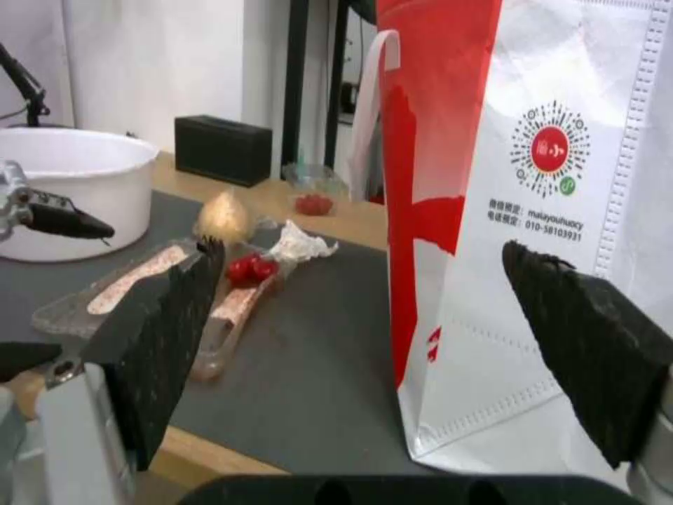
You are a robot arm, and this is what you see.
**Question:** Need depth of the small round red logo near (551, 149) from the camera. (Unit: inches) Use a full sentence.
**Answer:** From the viewpoint of this photo, the small round red logo near (551, 149) is 8.6 inches away.

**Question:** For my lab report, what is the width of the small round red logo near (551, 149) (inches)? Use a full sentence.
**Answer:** The physical width of the small round red logo near (551, 149) comes out to 0.9 inches.

